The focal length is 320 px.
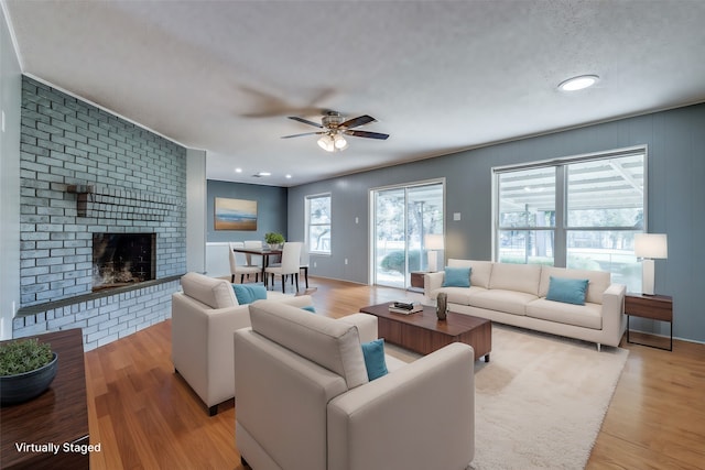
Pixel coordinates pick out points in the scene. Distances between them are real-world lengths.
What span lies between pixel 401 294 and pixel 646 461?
14.2 feet

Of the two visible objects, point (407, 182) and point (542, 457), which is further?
point (407, 182)

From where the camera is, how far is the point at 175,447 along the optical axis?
1.78 m

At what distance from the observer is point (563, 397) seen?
2297mm

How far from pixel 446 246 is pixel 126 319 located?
472 cm

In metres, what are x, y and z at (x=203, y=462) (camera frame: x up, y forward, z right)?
(-1.18, 1.67, -0.77)

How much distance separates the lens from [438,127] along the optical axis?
13.6 ft

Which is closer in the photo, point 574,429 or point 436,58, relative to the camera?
point 574,429

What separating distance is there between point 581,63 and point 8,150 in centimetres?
425

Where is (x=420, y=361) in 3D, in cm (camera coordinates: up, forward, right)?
(-54, 138, 29)

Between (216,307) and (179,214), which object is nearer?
(216,307)

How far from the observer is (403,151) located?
5.46m

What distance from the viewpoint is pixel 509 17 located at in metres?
2.01

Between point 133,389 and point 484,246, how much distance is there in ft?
15.4

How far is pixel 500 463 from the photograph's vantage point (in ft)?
5.43

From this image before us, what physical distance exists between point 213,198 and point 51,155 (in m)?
5.27

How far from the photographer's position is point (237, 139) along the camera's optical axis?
4633 mm

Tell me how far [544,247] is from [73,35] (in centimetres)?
541

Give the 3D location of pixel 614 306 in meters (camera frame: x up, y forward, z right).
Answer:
(-0.68, 3.06, 2.49)

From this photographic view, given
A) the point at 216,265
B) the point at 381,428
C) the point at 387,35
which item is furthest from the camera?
the point at 216,265

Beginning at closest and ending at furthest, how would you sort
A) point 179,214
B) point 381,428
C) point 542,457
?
point 381,428
point 542,457
point 179,214

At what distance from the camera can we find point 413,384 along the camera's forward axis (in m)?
1.21

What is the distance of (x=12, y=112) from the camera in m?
2.36
